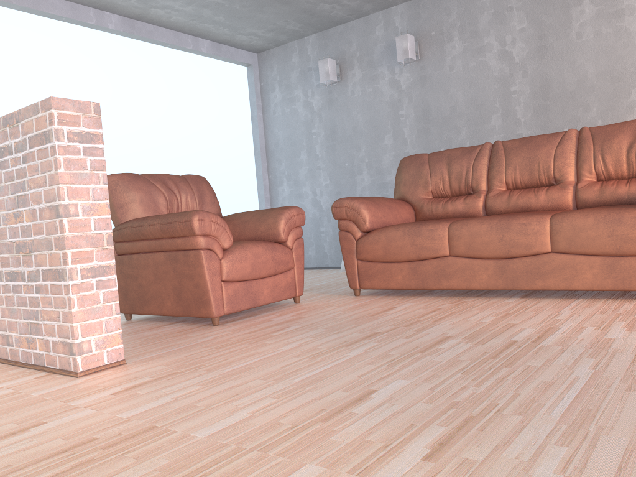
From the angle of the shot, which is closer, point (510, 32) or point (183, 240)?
point (183, 240)

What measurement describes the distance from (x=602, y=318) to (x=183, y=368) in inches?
68.3

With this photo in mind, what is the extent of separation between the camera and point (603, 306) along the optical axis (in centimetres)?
259

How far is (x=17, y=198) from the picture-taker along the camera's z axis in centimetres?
226

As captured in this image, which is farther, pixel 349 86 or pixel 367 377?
pixel 349 86

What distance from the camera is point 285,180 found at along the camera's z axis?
6.15m

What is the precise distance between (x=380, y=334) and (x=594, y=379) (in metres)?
0.97

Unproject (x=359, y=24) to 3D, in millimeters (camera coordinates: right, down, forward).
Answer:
(410, -2107, 5431)

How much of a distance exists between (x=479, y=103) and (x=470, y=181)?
50.9 inches

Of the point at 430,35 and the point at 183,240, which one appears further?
the point at 430,35

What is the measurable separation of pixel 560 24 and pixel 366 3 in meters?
1.70

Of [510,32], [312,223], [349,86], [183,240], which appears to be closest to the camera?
[183,240]

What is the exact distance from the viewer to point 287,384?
1.75 m

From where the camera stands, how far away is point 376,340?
2.27 m

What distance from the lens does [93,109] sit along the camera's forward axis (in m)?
2.18

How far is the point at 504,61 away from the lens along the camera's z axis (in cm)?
462

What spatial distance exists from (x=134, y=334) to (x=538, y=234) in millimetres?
2178

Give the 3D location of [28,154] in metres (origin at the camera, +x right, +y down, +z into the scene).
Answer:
(-1.14, -0.33, 2.18)

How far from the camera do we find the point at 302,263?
353 centimetres

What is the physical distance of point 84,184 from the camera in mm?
2135

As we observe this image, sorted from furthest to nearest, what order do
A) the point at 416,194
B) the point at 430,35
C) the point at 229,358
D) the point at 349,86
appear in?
the point at 349,86 → the point at 430,35 → the point at 416,194 → the point at 229,358

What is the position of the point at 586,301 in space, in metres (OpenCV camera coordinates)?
(1.33, 0.31, 2.73)

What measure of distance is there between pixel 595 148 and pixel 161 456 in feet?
10.2
